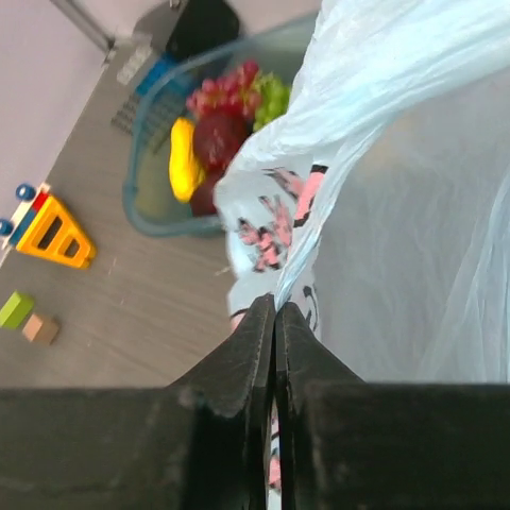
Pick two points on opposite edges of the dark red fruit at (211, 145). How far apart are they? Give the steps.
Actual size ≈ 6.9 cm
Edge pixels: (200, 162), (232, 115)
Size in the image = √((232 − 200)² + (162 − 115)²) = 57 px
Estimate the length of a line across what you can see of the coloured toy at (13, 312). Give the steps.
Actual size ≈ 5.8 cm
Edge pixels: (3, 327), (26, 295)
Size in the image = √((26 − 3)² + (327 − 295)²) = 39 px
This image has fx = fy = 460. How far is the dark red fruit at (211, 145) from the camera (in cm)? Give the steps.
Distance from the camera = focal length × actual size / size in the image = 460 × 6.9 / 57 = 55.7 cm
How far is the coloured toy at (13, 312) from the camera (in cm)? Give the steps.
Distance from the camera = focal length × actual size / size in the image = 460 × 5.8 / 39 = 68.4 cm
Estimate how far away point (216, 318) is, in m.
0.550
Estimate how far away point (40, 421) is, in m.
0.033
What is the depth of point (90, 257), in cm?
67.0
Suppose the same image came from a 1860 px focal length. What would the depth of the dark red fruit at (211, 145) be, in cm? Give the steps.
Distance from the camera = focal length × actual size / size in the image = 1860 × 6.9 / 57 = 225.2 cm
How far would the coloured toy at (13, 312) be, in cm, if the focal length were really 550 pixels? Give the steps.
Distance from the camera = focal length × actual size / size in the image = 550 × 5.8 / 39 = 81.8 cm
